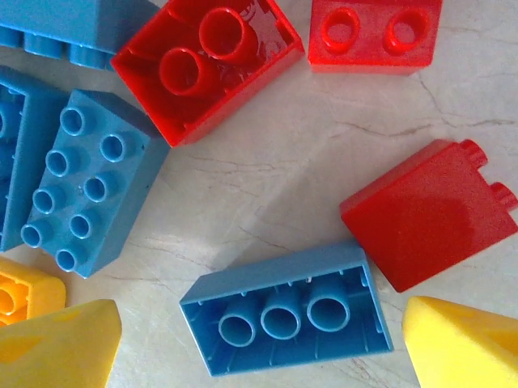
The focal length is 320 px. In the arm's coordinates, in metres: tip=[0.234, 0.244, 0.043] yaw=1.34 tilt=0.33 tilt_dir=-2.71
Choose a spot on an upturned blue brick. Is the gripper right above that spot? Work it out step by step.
Upturned blue brick: at (287, 319)
Where the gripper would land: (267, 295)
Error right in the picture ~ 0.007 m
Error up in the picture ~ -0.011 m
Picture right, in the arm's axes = (cos(yaw), sin(yaw)) = (cos(1.34), sin(1.34)) = (0.229, 0.973)
Picture up, in the arm's axes = (-sin(yaw), cos(yaw)) = (-0.973, 0.229)
Move = error right * picture right + error up * picture up = 0.007 * (0.229, 0.973) + (-0.011) * (-0.973, 0.229) = (0.012, 0.004) m
Target = tip + move = (0.234, 0.244) + (0.012, 0.004) = (0.246, 0.248) m
Length of the move = sqrt(0.012**2 + 0.004**2) = 0.013 m
Lined up (within 0.02 m)? 0.013 < 0.02, so yes
